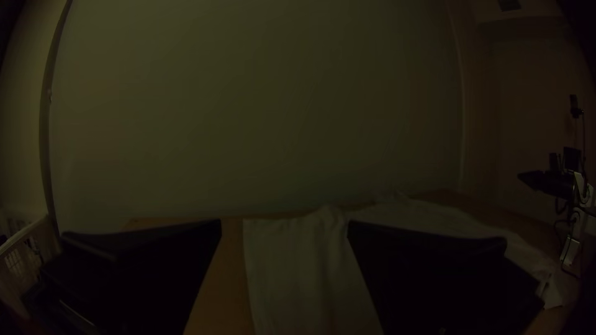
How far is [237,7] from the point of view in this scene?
443 millimetres

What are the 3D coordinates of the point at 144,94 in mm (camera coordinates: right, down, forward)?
(-354, -191, 433)

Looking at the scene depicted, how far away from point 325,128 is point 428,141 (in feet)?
1.79

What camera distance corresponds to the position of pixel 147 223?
0.44 metres

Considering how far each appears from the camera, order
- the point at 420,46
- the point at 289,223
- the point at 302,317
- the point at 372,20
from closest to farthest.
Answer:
the point at 302,317 → the point at 289,223 → the point at 372,20 → the point at 420,46

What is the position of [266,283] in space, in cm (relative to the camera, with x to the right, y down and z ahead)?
(-2.5, 16.0, 27.0)

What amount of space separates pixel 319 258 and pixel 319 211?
0.21 metres

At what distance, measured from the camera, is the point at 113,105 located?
1.334ft

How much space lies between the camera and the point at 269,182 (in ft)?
1.95

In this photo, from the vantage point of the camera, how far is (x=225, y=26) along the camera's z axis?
0.45 meters

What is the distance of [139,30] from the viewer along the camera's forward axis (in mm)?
376

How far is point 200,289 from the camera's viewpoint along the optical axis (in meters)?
0.25

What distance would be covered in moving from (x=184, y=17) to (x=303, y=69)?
1.201 feet

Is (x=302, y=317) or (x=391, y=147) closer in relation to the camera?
(x=302, y=317)

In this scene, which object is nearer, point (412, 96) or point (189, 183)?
point (189, 183)

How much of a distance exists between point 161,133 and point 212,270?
0.36m

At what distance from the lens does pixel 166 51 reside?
42.3cm

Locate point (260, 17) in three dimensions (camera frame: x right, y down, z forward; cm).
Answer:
(-6.5, -41.7, 47.2)

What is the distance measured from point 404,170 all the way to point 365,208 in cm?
33.3

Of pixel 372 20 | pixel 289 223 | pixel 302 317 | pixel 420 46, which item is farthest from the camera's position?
pixel 420 46

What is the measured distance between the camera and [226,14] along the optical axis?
0.44m

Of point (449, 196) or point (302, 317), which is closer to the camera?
point (302, 317)

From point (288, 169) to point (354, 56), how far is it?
16.61 inches
